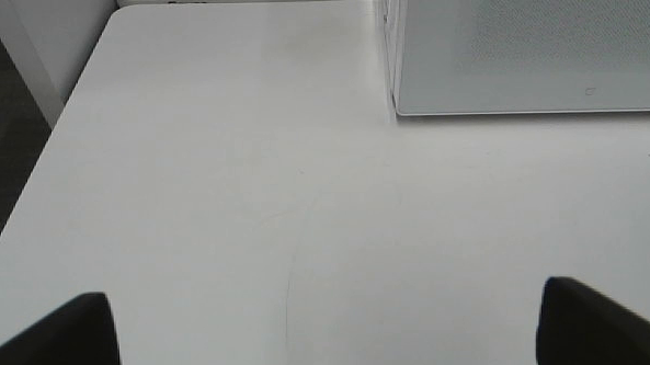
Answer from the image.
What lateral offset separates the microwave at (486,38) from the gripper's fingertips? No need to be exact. Right by 6 inches
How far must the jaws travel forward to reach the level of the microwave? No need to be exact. 15 inches
